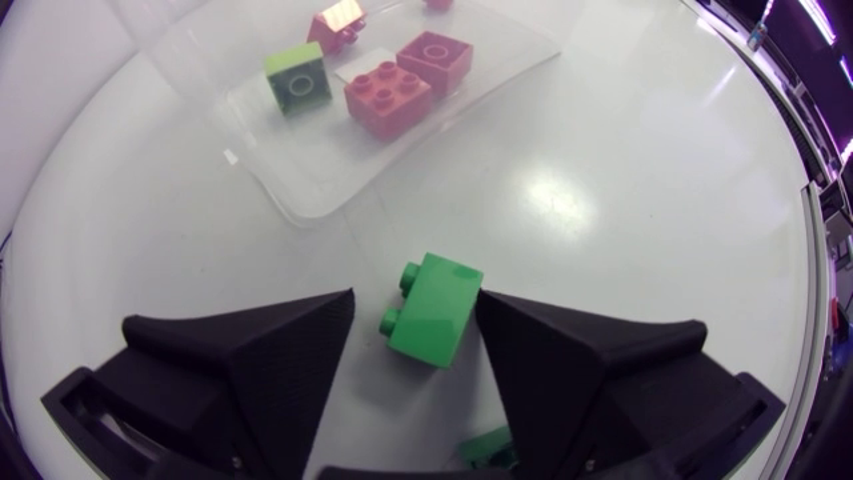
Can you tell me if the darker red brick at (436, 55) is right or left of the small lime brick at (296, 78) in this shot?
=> right
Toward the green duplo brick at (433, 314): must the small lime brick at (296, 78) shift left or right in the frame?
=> right
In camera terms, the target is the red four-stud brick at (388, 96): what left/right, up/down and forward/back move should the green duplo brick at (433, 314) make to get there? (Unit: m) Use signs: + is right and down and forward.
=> [-0.018, -0.084, +0.050]
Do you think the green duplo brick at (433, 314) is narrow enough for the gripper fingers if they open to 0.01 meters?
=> No.
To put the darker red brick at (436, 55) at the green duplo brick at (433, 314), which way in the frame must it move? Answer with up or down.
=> down
